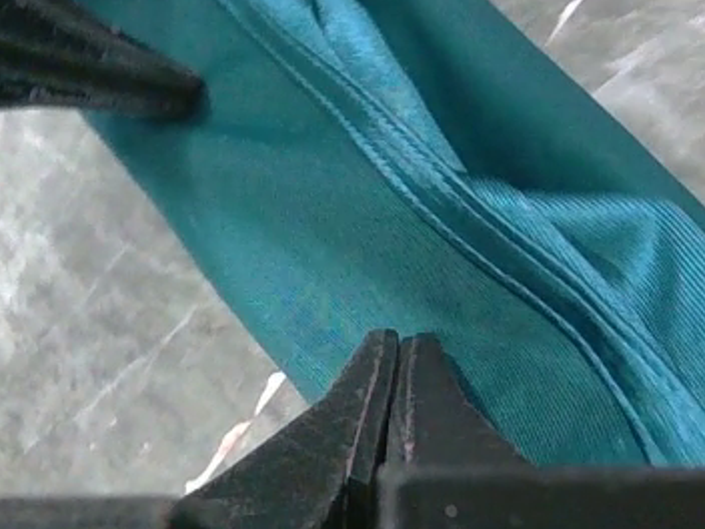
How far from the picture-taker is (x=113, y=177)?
9.43 inches

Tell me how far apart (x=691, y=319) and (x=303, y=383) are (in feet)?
0.26

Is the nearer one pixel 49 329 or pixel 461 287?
pixel 461 287

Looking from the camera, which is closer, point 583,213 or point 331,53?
point 583,213

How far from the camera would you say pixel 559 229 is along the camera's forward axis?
0.14m

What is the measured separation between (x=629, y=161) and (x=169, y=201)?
0.11 metres

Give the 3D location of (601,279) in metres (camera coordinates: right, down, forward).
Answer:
(0.041, 0.002, 0.139)

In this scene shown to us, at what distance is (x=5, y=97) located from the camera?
17.7cm

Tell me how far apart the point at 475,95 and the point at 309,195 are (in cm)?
4.1

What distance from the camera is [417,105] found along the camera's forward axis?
0.554ft

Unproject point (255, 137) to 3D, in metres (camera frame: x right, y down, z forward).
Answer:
(-0.021, -0.028, 0.195)

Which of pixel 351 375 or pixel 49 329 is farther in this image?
pixel 49 329

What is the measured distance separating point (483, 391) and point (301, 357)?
0.04m

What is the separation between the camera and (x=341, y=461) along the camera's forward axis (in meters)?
0.09

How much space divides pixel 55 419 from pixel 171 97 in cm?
8.7

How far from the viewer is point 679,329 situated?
12.9 centimetres

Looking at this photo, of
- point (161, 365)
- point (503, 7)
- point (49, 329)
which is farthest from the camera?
point (49, 329)

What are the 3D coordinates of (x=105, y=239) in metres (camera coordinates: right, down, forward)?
(-0.064, -0.007, 0.234)

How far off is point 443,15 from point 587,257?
2.33 inches

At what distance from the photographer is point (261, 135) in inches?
7.64

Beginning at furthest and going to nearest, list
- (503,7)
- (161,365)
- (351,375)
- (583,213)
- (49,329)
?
(49,329) > (161,365) > (503,7) > (583,213) > (351,375)

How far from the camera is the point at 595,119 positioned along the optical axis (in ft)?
0.48

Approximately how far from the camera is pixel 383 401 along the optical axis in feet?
0.36
